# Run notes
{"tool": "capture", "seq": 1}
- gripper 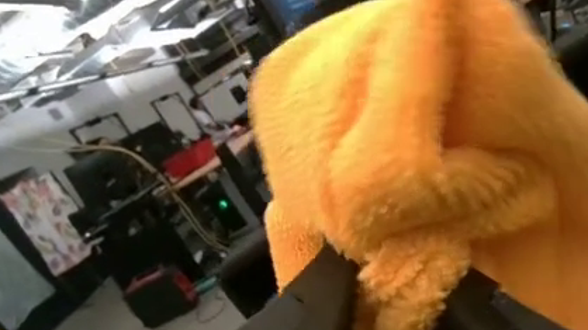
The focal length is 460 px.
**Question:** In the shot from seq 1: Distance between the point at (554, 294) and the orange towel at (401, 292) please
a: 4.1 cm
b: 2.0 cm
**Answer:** a

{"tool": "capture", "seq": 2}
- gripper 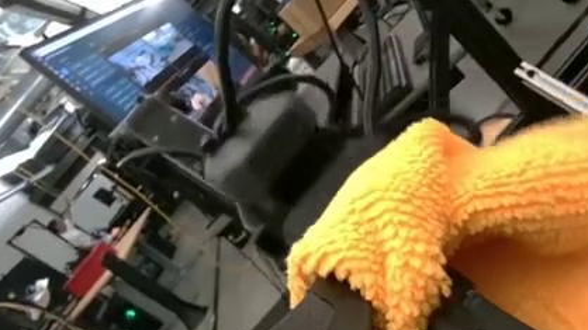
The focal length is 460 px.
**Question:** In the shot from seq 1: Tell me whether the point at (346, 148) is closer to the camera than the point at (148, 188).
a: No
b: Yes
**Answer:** b

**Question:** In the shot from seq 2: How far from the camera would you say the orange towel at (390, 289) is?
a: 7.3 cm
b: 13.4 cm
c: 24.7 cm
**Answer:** a

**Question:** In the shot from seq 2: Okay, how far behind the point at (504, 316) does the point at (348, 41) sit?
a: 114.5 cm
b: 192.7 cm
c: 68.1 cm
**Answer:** b

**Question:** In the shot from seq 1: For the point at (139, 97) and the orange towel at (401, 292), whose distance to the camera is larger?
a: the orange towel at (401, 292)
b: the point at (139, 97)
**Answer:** b

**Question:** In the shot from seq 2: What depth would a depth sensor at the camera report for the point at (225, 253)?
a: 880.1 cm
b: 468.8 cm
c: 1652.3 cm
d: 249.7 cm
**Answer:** b

